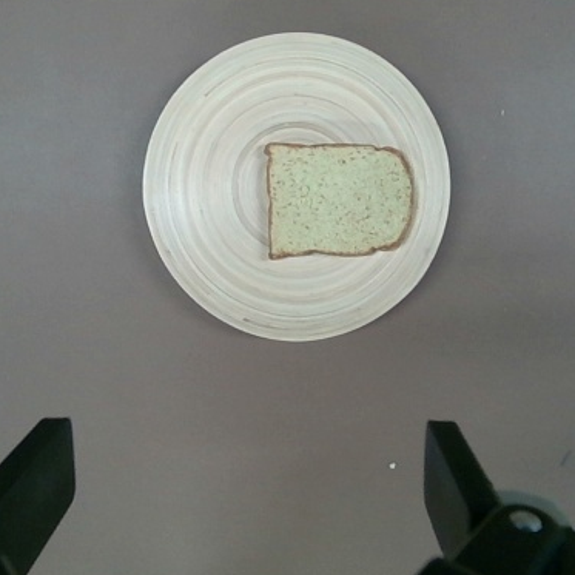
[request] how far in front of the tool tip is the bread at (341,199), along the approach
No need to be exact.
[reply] 44 cm
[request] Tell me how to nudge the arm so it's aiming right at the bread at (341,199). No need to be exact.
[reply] Right: 6 cm, then up: 5 cm
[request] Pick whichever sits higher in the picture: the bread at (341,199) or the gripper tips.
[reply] The bread at (341,199)
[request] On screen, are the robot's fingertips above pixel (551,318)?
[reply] No
